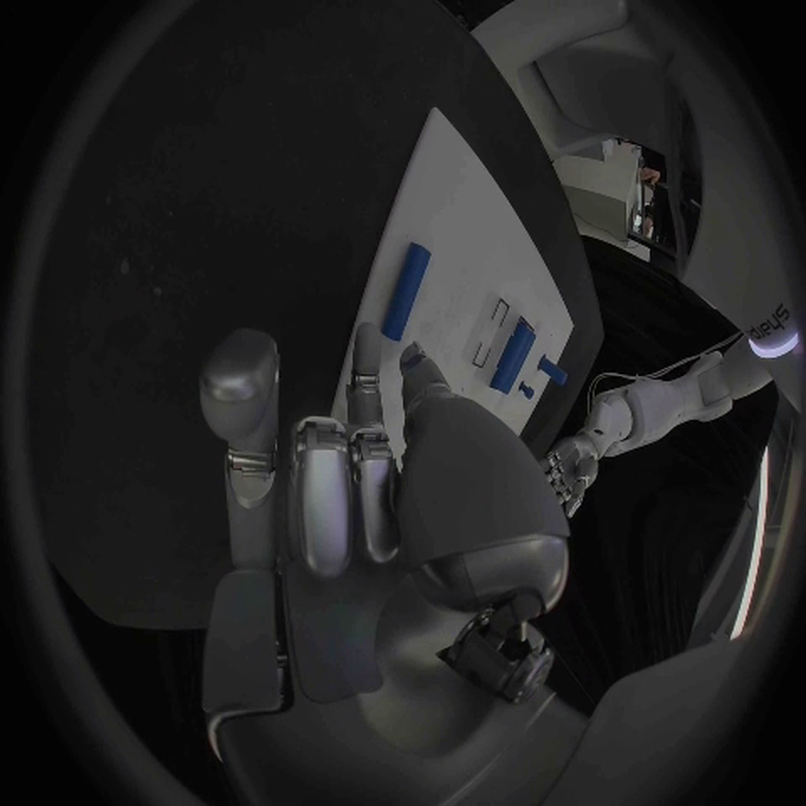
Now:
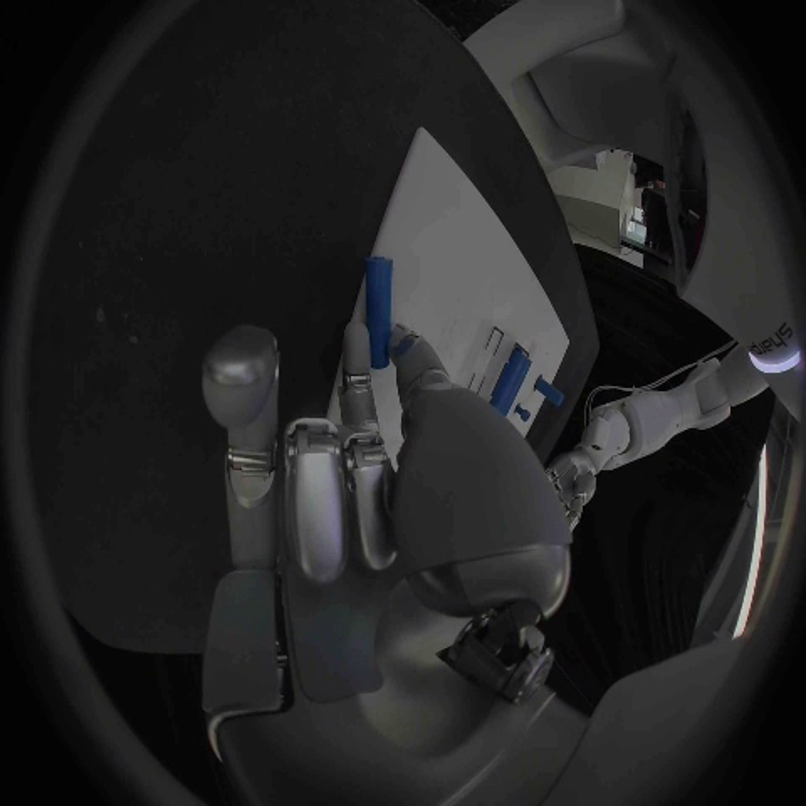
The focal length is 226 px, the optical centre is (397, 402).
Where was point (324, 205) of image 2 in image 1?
[346, 175]
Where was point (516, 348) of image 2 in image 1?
[521, 321]
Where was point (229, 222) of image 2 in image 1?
[257, 185]
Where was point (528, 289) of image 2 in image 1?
[533, 268]
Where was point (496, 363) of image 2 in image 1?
[501, 335]
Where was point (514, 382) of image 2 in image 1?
[519, 354]
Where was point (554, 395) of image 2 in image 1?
[559, 374]
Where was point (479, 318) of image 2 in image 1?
[486, 291]
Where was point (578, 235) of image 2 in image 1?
[585, 227]
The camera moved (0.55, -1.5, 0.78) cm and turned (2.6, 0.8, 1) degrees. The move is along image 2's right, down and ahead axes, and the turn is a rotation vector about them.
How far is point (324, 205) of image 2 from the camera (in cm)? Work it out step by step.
In image 1: (346, 175)
Lens distortion: too large to triangulate
Estimated depth ≈ 9.4 cm
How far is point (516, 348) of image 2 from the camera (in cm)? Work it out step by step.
In image 1: (521, 321)
Lens distortion: too large to triangulate
Estimated depth ≈ 19.9 cm
